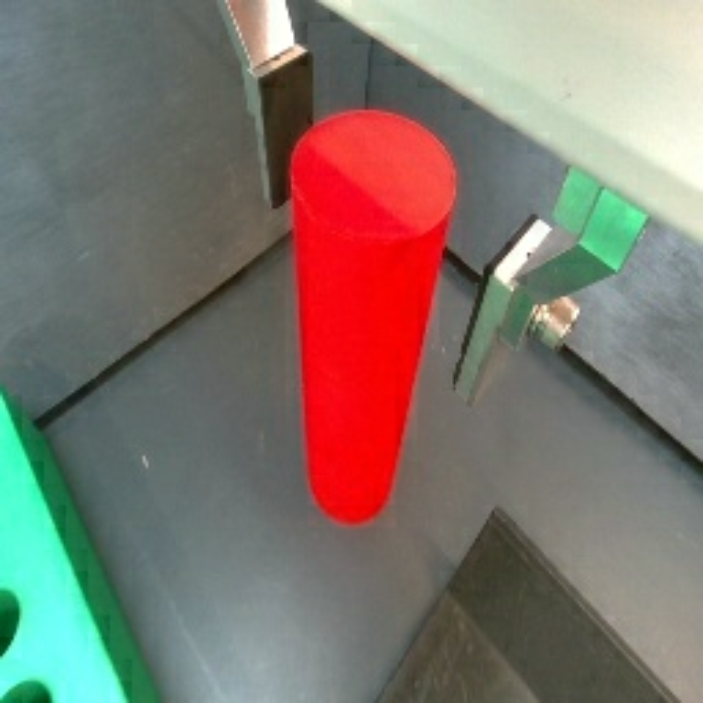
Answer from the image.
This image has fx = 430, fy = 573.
the spot at pixel (x=660, y=295) range from camera - 256 mm
the spot at pixel (x=679, y=264) camera depth - 252 mm
extra depth of the spot at pixel (x=196, y=297) over the spot at pixel (x=391, y=418) - 118 mm
real distance the spot at pixel (x=660, y=295) to the spot at pixel (x=679, y=264) - 16 mm
the spot at pixel (x=135, y=649) z-depth - 196 mm
